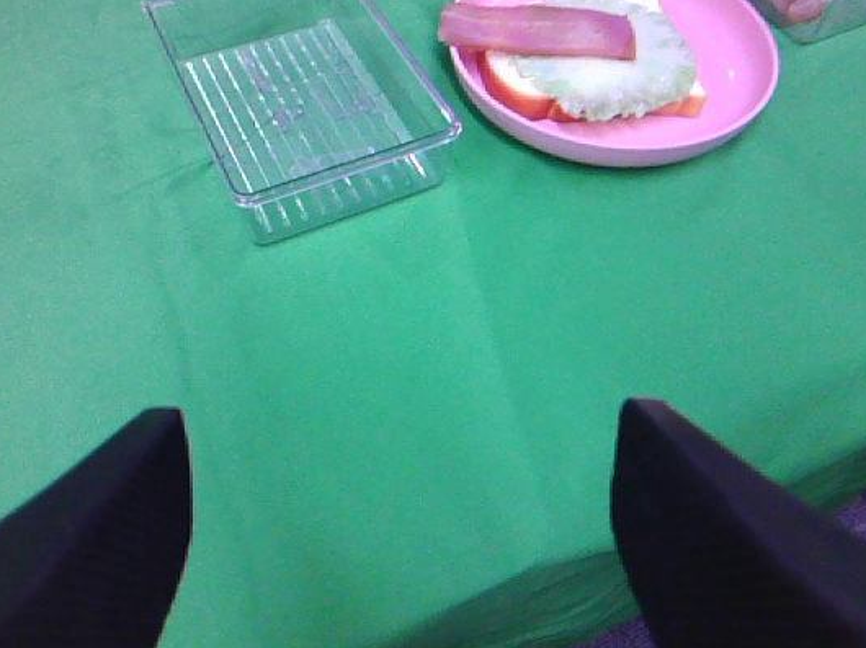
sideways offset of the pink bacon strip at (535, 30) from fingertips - 9.4 centimeters right.
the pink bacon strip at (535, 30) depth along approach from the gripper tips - 43.1 centimeters.
